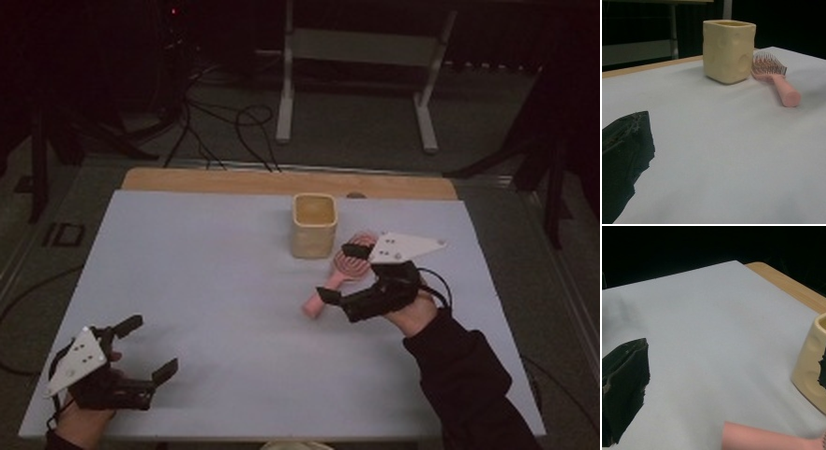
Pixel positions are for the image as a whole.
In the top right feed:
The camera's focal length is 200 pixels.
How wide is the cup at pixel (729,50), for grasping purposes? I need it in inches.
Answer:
It's about 3.8in across.
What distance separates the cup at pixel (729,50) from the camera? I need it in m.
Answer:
0.364m, roughly.
